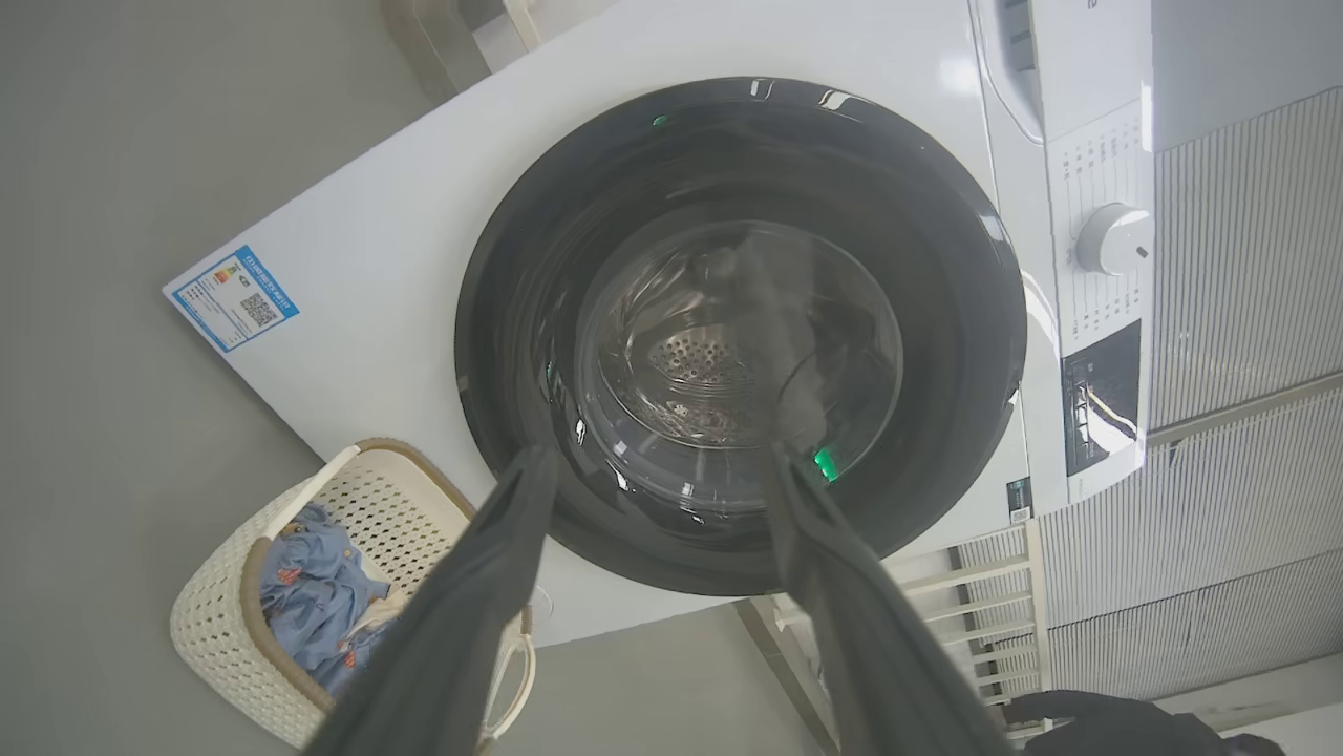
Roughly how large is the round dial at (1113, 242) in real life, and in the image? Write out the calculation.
True size ≈ 5.6 cm
Edges: (1108, 274), (1120, 203)
Size in the image = sqrt((1120 - 1108)^2 + (274 - 203)^2) = 72 px
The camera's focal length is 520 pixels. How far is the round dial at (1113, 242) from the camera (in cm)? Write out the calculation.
Distance from the camera = focal length * true size / size in the image = 520 * 5.6 / 72 = 40.4 cm
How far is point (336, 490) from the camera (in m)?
0.510
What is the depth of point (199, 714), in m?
0.376
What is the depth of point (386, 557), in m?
0.556
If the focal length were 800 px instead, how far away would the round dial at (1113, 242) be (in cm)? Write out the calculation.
Distance from the camera = focal length * true size / size in the image = 800 * 5.6 / 72 = 62.2 cm
